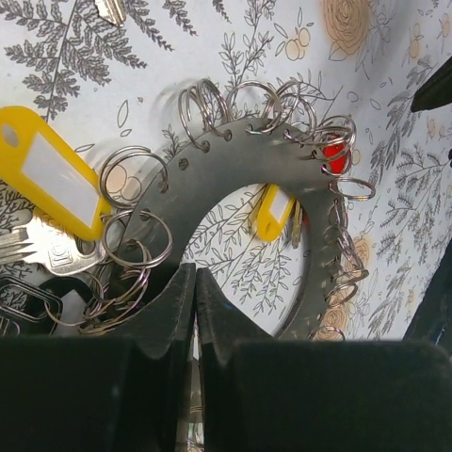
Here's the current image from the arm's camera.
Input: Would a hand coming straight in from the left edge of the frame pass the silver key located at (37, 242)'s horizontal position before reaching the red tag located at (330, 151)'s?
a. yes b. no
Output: a
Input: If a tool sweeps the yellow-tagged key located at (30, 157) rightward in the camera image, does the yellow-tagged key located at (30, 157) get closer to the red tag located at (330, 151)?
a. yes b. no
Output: a
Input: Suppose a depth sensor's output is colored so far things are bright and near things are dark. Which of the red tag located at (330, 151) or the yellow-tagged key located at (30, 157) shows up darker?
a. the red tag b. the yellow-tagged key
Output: b
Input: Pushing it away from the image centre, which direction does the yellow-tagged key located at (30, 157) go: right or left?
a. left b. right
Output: a
